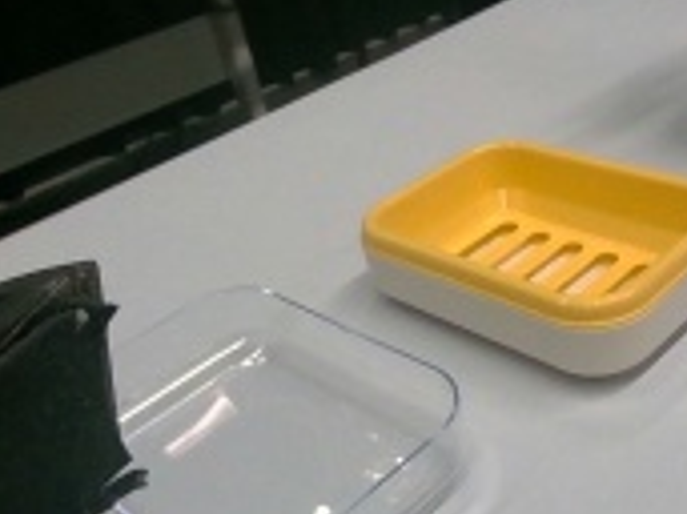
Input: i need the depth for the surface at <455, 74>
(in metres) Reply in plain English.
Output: Roughly 0.59 metres from the viewpoint.
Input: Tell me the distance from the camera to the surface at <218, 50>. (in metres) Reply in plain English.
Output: 2.17 metres from the camera.
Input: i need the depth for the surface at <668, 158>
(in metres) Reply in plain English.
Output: 0.42 metres, roughly.
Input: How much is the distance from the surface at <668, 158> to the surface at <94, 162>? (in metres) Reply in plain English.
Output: Close to 2.00 metres.
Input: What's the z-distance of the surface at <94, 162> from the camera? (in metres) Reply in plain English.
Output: 2.25 metres from the camera.
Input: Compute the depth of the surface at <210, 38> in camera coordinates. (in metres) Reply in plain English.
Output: I'd say 2.15 metres.
